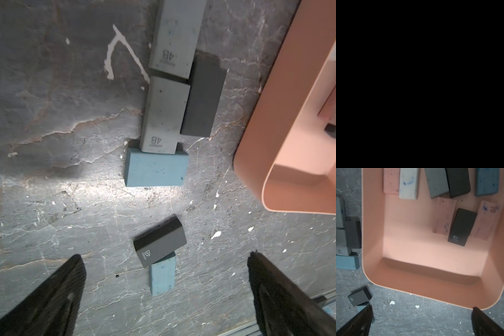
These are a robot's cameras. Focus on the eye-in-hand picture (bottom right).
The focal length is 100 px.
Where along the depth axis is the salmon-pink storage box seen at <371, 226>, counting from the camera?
5.8 in
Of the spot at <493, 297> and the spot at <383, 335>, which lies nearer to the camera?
the spot at <493, 297>
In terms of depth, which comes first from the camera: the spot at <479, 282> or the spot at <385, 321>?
the spot at <479, 282>
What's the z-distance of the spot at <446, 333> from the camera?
7.8 in
